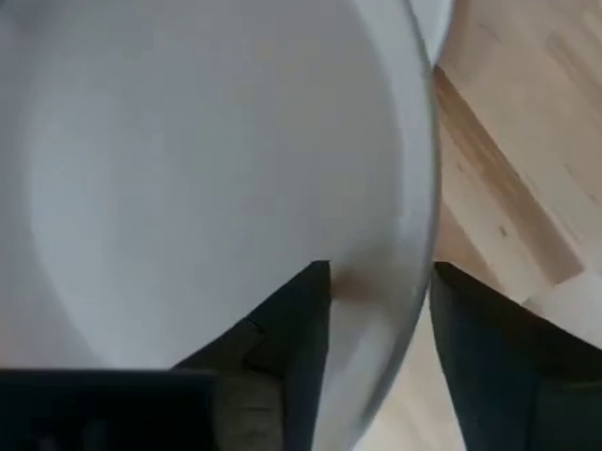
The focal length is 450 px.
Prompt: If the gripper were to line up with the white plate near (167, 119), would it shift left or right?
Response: left

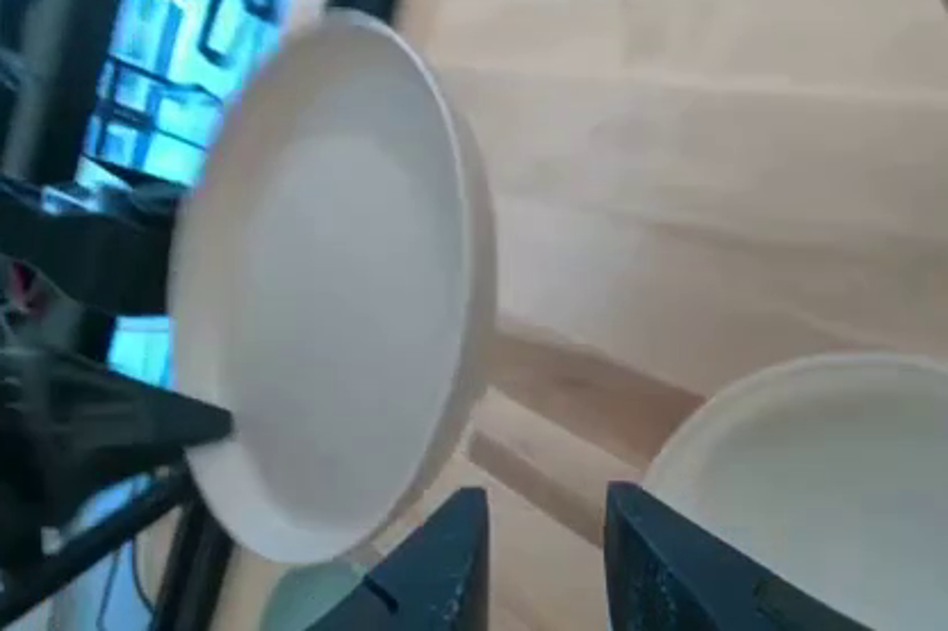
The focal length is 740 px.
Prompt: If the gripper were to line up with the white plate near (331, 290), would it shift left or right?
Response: left

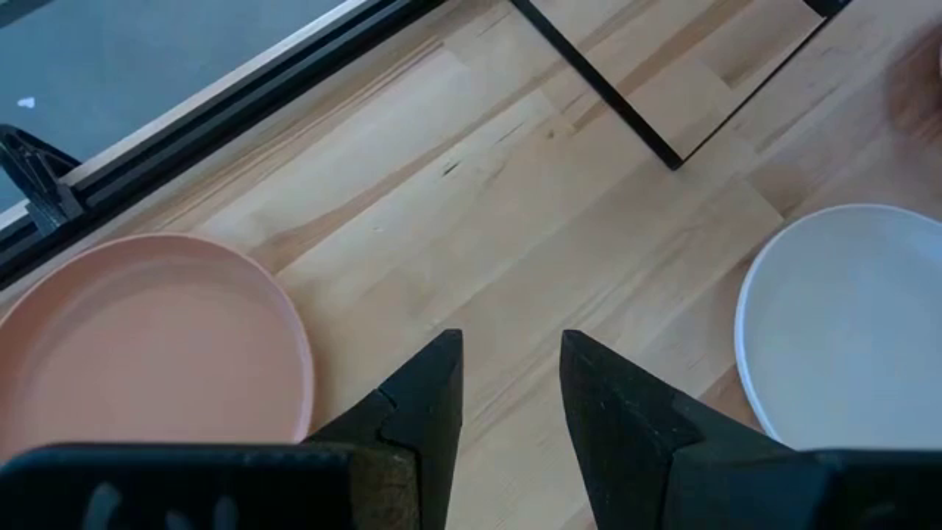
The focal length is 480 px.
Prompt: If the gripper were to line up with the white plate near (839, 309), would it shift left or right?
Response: right

